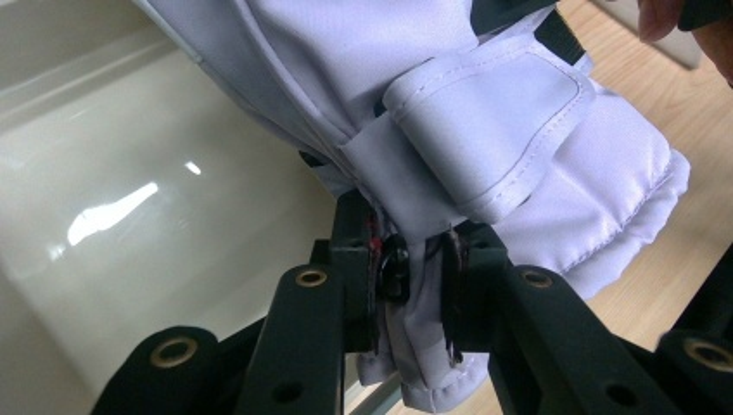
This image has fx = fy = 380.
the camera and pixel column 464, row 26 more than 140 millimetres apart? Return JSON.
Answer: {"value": false}
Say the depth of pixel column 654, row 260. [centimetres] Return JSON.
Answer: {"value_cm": 30.9}
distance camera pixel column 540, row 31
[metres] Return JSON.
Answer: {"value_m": 0.111}
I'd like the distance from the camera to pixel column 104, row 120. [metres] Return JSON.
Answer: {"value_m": 0.233}
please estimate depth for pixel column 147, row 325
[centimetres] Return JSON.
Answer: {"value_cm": 21.2}
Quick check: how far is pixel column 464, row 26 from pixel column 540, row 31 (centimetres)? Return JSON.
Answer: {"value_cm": 4.1}
